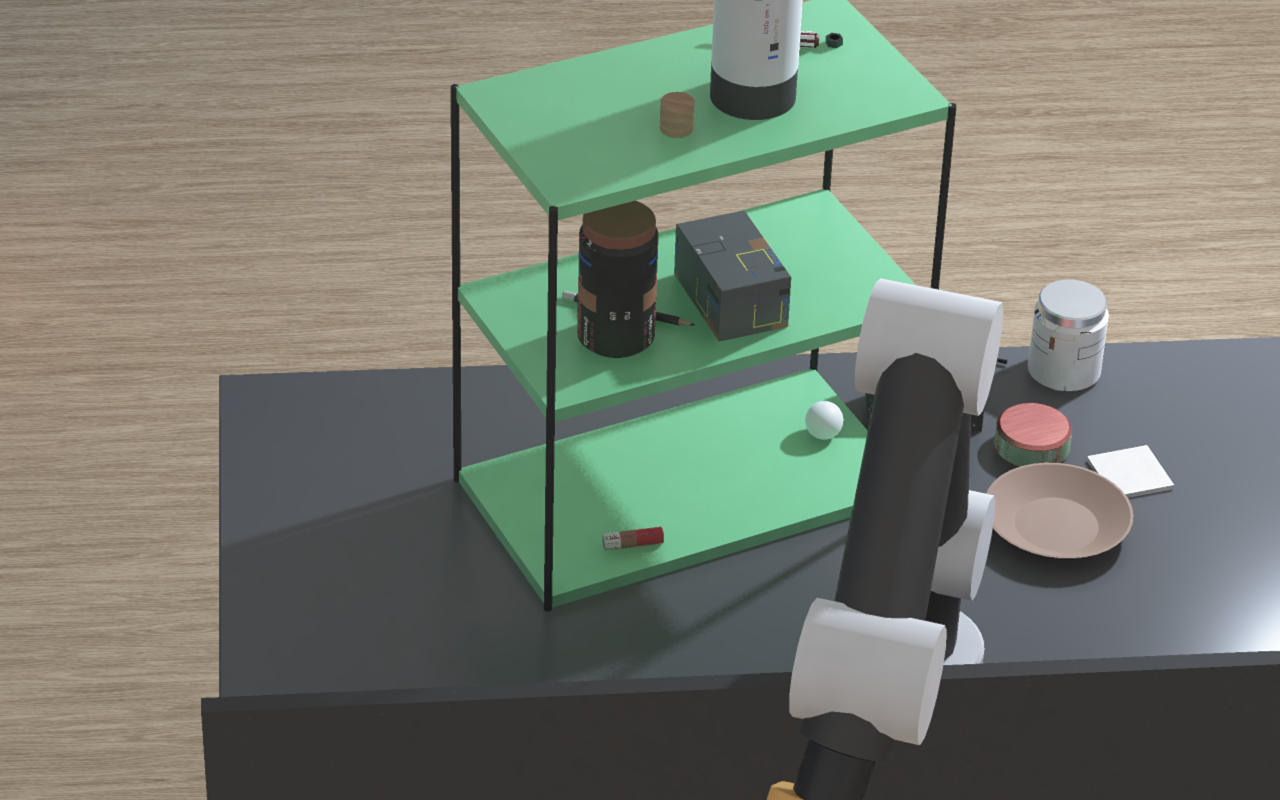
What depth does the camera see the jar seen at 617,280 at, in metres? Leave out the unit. 3.59
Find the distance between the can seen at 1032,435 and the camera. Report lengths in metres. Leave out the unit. 3.95
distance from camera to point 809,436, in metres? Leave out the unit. 3.97
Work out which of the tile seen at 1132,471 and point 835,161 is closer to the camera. tile seen at 1132,471
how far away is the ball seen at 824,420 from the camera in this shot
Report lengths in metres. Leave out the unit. 3.94
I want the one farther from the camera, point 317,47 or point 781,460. point 317,47
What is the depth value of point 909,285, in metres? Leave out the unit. 3.33
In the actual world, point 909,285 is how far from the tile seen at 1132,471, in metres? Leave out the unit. 0.71
